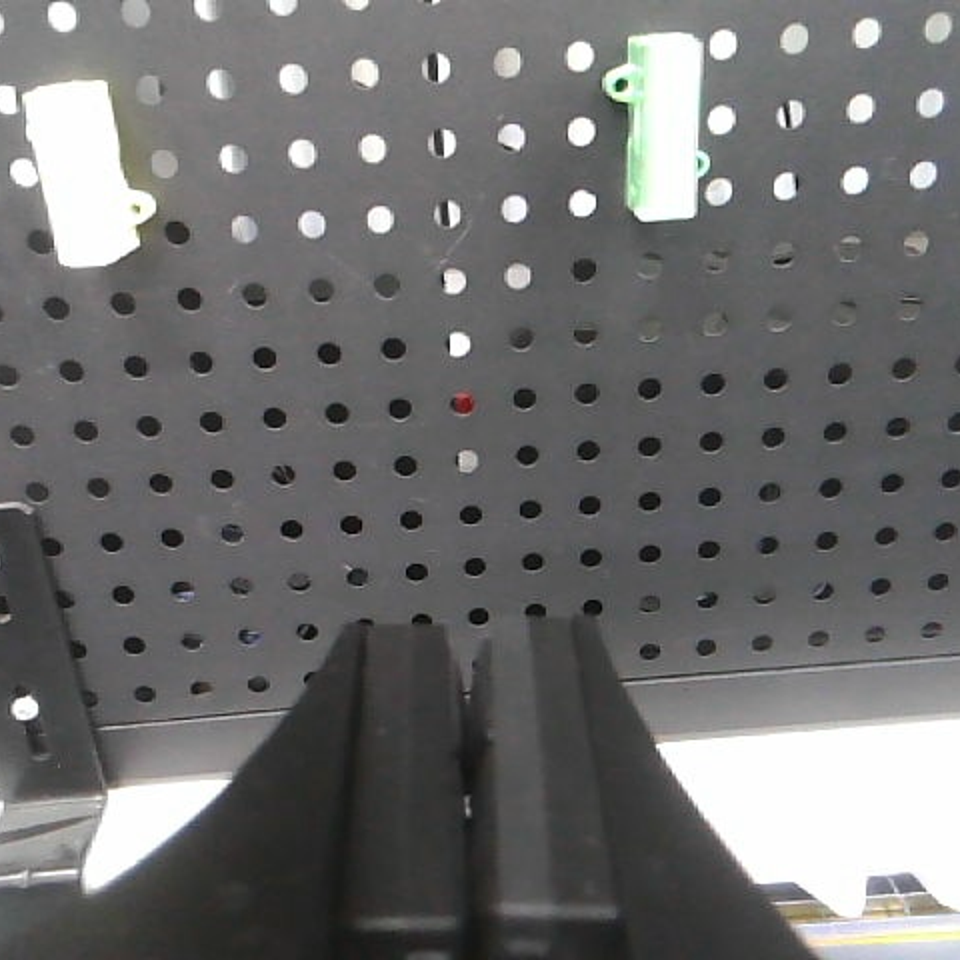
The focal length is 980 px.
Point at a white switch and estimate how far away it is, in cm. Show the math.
Pixel: (81, 171)
Edges: (38, 184), (123, 163)
Size in the image = sqrt((123 - 38)^2 + (184 - 163)^2) = 88 px
True size: about 1.8 cm
Depth = focal length * true size / size in the image = 980 * 1.8 / 88 = 20.0 cm
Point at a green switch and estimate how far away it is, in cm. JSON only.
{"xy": [663, 125], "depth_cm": 21.3}
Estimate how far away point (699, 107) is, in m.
0.231
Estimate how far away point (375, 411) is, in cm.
25.4
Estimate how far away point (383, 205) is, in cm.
23.5
